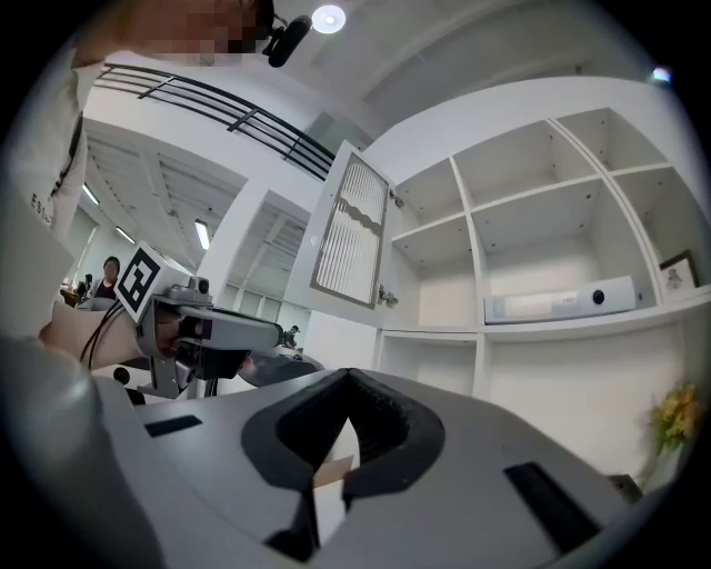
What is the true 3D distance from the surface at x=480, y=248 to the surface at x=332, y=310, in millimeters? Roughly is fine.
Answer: 430 millimeters
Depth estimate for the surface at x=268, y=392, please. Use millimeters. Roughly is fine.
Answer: 68 millimeters
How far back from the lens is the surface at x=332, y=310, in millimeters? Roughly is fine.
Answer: 401 millimeters
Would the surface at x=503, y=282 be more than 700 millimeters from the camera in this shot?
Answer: No
